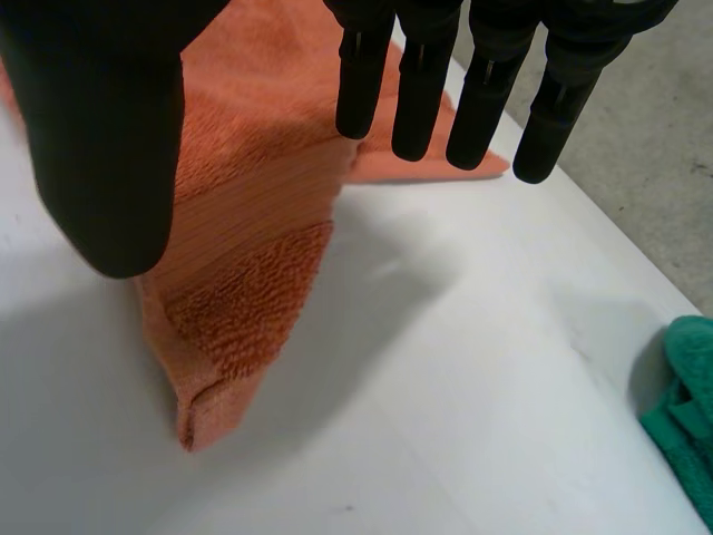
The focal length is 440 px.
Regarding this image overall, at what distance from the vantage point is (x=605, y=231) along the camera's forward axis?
50.9cm

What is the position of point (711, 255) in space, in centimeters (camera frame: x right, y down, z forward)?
(43.7, -1.0, 53.0)

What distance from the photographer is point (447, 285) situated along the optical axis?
0.718 feet

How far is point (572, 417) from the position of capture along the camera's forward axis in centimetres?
21.3

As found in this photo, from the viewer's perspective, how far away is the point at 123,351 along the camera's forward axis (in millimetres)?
115

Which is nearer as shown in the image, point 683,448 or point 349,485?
point 349,485

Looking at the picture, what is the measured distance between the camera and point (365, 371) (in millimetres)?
154

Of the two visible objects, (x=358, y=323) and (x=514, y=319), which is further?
(x=514, y=319)

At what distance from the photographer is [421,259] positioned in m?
0.220

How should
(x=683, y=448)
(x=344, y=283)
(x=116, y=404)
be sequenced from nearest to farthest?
(x=116, y=404) < (x=344, y=283) < (x=683, y=448)

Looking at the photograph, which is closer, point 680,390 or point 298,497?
point 298,497

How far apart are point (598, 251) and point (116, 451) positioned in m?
0.433

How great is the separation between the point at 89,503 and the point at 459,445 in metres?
0.117

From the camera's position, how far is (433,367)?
0.178 meters

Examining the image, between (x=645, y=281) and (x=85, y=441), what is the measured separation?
52.4 cm

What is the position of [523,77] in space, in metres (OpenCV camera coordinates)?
(0.227, -0.248, 0.580)

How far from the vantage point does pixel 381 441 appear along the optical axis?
0.140 m

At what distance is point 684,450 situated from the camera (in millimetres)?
228

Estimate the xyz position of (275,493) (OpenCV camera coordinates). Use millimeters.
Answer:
(-20, 59, 112)

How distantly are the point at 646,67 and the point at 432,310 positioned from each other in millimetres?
505

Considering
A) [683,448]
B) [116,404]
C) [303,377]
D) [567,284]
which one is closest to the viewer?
[116,404]

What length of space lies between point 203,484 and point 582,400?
0.652 ft

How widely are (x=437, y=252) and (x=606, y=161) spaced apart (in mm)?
451
